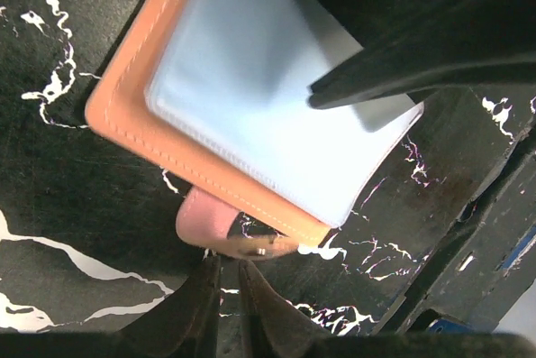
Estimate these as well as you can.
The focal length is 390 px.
Q: Is 5 in more than the distance from the fingertips to the tan-orange leather card holder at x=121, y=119?
A: yep
